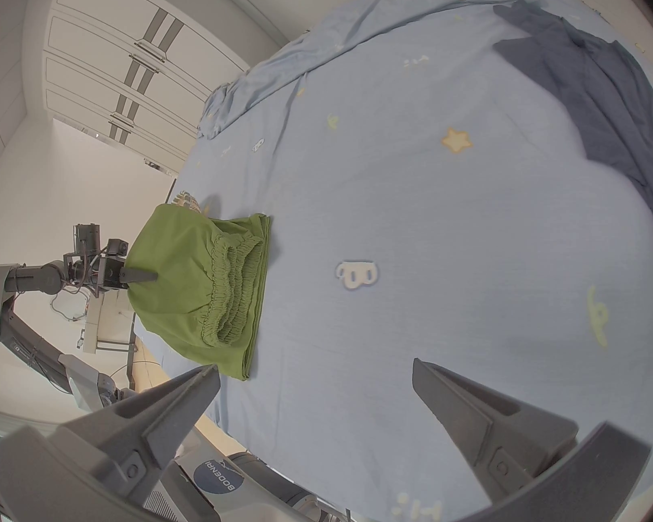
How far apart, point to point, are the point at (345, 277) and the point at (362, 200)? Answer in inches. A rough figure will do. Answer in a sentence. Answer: The distance from the point at (345, 277) to the point at (362, 200) is 4in.
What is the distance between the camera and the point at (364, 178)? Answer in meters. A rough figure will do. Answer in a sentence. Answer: The camera sees the point at (364, 178) at a depth of 0.27m.
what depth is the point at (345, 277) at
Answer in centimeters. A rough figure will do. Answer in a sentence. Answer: The z-distance from the camera to the point at (345, 277) is 24cm.
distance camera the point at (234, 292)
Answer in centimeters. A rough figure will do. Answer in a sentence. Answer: From the viewpoint of this photo, the point at (234, 292) is 30cm away.
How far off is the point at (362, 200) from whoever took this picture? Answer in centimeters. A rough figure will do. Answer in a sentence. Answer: The camera is separated from the point at (362, 200) by 26cm.
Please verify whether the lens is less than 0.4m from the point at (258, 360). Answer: Yes.
